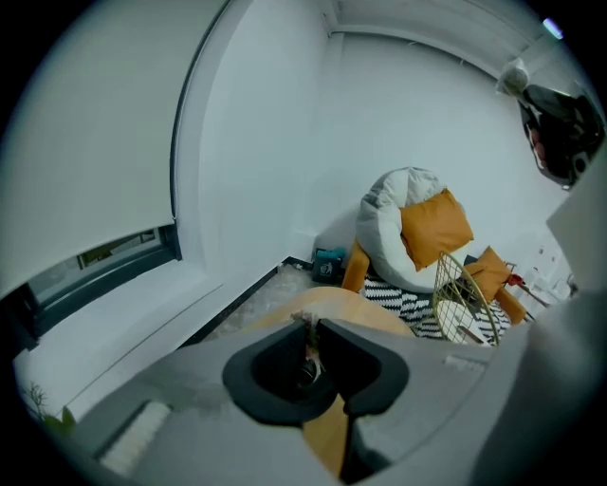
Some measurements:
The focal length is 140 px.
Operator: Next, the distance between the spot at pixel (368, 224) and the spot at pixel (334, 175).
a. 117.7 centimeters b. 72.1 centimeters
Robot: b
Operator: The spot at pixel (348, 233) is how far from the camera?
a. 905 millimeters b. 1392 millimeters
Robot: b
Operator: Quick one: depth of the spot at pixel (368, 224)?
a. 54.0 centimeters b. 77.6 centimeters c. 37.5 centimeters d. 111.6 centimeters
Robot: b
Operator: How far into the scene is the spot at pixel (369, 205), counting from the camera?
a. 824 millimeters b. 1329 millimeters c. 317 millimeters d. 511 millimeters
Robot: a
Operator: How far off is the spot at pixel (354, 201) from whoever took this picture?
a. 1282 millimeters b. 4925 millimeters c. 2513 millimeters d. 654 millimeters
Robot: a
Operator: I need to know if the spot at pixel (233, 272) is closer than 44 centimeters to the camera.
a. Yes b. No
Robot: b
